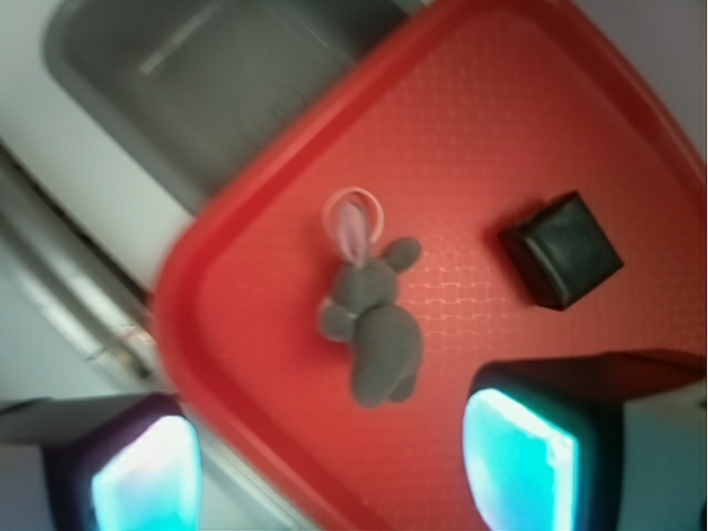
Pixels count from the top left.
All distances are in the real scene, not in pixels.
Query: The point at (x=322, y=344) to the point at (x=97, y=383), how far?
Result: ~0.112 m
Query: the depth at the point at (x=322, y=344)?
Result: ~0.182 m
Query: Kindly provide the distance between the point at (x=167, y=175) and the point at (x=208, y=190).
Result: ~0.023 m
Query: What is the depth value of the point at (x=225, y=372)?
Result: ~0.177 m
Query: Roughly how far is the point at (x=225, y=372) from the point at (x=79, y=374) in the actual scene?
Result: ~0.073 m
